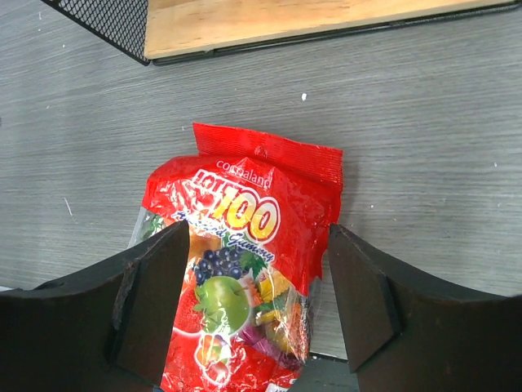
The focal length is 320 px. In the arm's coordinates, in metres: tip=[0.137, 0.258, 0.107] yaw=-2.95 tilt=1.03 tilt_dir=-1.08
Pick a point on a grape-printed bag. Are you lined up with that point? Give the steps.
Grape-printed bag: at (258, 195)
Spot straight below the gripper: (290, 232)
Error right in the image ≈ -0.024 m
Error up in the image ≈ 0.023 m
Image right, in the arm's axes = (cos(yaw), sin(yaw)) = (cos(-2.95), sin(-2.95)) = (-0.982, -0.190)
Image up, in the arm's axes = (-sin(yaw), cos(yaw)) = (0.190, -0.982)
Move = error right * image right + error up * image up = -0.024 * (-0.982, -0.190) + 0.023 * (0.190, -0.982) = (0.028, -0.018) m
Goal = tip + move = (0.137, 0.258) + (0.028, -0.018) = (0.165, 0.240) m
Distance to move = sqrt(0.028^2 + (-0.018)^2) = 0.033 m
Lined up (within 0.02 m)? 0.033 >= 0.02, so no
